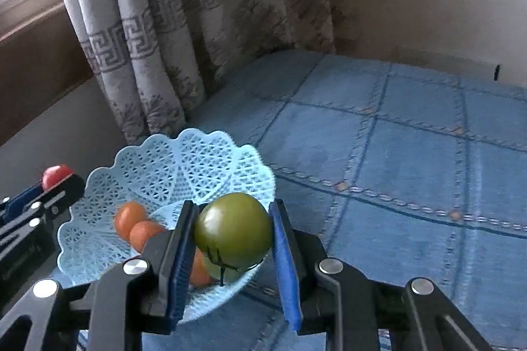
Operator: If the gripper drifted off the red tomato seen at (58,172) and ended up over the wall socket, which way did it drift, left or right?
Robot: right
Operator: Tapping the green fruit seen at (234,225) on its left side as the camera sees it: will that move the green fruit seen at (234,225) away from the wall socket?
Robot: no
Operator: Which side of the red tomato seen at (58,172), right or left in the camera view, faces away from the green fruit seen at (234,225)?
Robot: left
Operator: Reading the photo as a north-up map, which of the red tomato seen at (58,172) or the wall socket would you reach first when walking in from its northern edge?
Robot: the wall socket
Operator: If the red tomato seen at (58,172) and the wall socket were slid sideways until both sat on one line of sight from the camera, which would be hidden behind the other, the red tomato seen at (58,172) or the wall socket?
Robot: the wall socket
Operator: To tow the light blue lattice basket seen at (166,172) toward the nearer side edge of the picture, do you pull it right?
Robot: no
